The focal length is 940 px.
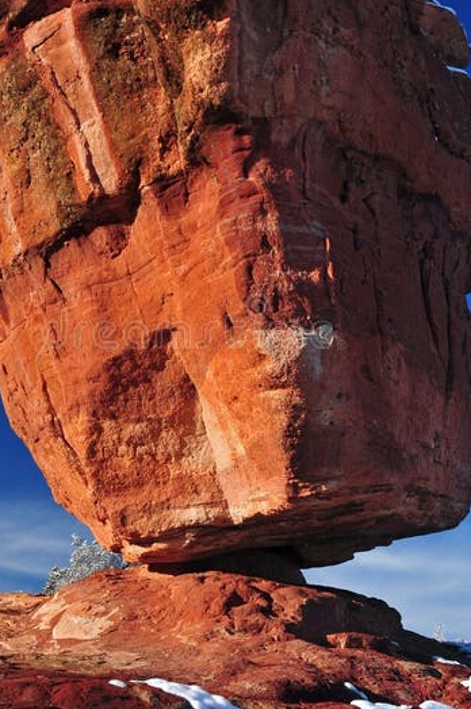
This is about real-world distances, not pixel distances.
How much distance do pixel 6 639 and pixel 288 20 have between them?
8504mm

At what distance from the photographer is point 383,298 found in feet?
39.9

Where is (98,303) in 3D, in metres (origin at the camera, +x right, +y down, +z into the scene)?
(-1.88, -0.70, 12.80)

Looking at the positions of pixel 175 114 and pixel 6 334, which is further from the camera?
pixel 6 334

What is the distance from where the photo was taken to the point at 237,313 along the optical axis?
36.6 ft

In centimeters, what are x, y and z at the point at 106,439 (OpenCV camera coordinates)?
(-175, 114, 1271)

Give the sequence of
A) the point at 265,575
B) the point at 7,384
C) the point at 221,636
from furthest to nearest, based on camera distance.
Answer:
1. the point at 7,384
2. the point at 265,575
3. the point at 221,636

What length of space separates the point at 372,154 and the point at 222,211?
7.87 feet

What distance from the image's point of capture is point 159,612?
11678mm

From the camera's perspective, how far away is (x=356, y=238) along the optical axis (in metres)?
12.0

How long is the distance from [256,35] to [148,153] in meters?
2.00

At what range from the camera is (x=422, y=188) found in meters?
13.4

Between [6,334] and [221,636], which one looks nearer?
[221,636]

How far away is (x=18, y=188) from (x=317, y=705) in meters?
8.09

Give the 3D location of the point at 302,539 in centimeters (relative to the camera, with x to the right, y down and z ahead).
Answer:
(87, 242, 1252)

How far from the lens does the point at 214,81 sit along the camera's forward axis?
10.9 meters

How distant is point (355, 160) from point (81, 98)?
368cm

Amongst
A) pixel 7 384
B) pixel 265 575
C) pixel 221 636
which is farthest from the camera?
pixel 7 384

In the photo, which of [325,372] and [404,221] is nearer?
[325,372]

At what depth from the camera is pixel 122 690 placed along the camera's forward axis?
7474 millimetres

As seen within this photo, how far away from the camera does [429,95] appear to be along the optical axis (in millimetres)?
13692

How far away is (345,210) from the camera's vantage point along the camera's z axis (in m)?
12.0

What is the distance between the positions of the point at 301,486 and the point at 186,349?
2.35 meters
